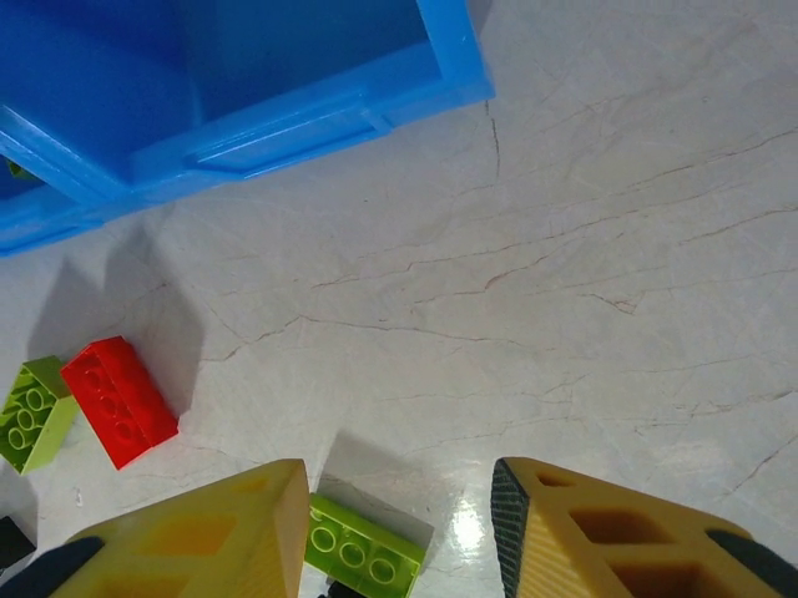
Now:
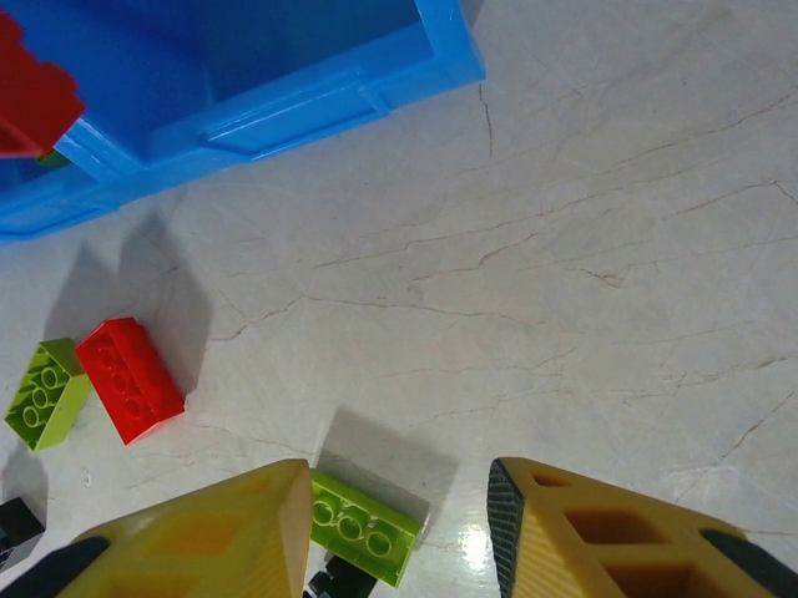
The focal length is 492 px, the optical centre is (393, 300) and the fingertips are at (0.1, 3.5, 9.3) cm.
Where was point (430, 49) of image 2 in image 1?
[438, 69]
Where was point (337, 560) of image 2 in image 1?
[339, 585]
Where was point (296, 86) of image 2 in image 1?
[292, 107]
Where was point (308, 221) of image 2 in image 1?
[305, 239]
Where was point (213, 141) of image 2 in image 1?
[203, 162]
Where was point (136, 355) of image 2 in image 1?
[125, 378]
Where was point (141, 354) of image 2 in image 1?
[131, 376]
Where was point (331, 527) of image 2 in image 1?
[333, 553]
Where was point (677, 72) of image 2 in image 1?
[697, 90]
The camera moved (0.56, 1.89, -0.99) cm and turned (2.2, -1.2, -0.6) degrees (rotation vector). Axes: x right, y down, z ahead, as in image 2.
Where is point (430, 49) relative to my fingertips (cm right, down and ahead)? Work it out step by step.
Match in image 1: (438, 69)
Lens distortion: small
With the camera's turn undone = (438, 69) rotated by (-2.2, 1.2, 0.6) degrees = (450, 92)
Shift in y = 92 − 49 = 43 px
Pixels from centre = 92 − 300 = -208 px
Depth = (focal length × move down − pixels from centre × move ahead) / shift = (492 × 1.89 − (-208) × (-0.99)) / 43 = (929.88 − 205.92) / 43 = 723.96 / 43 = 16.8 cm
Right of the camera = (x − centre x) × depth / focal length = (430 − 393) × 16.8 / 492 = 1.3 cm
Down from the camera = (y − centre y) × depth / focal length = (49 − 300) × 16.8 / 492 = -8.6 cm
From the fingertips = (right, down, depth) − fingertips = (1.3, -8.6, 16.8) − (0.1, 3.5, 9.3) = (1.2, -12.1, 7.5) cm
Between the fingers? no
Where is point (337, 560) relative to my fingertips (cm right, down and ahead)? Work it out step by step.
Match in image 1: (339, 585)
Lens distortion: small
With the camera's turn undone = (339, 585) rotated by (-2.2, 1.2, 0.6) degrees = (345, 610)
Shift in y = 610 − 560 = 50 px
Pixels from centre = 610 − 300 = 310 px
Depth = (focal length × move down − pixels from centre × move ahead) / shift = (492 × 1.89 − 310 × (-0.99)) / 50 = (929.88 − (-306.9)) / 50 = 1236.78 / 50 = 24.7 cm
Right of the camera = (x − centre x) × depth / focal length = (337 − 393) × 24.7 / 492 = -2.8 cm
Down from the camera = (y − centre y) × depth / focal length = (560 − 300) × 24.7 / 492 = 13.1 cm
From the fingertips = (right, down, depth) − fingertips = (-2.8, 13.1, 24.7) − (0.1, 3.5, 9.3) = (-2.9, 9.6, 15.4) cm
Between the fingers? no
